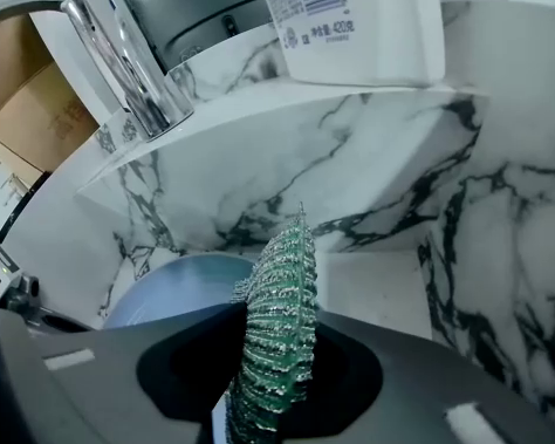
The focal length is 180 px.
From the lens, the green scrubber at <276, 323> is about 6.5 cm away.
The direct distance between the spot at <296, 312> and the spot at <125, 255> works out to 31.3 cm.
The 3D distance between the green scrubber at <276, 323> and the spot at <172, 247> comes to 20.5 cm.
distance from the spot at <260, 230> to the spot at <212, 200> is roughly 4.6 cm
Between the spot at <259, 212> and the spot at <182, 128>, the distance is 7.8 cm.
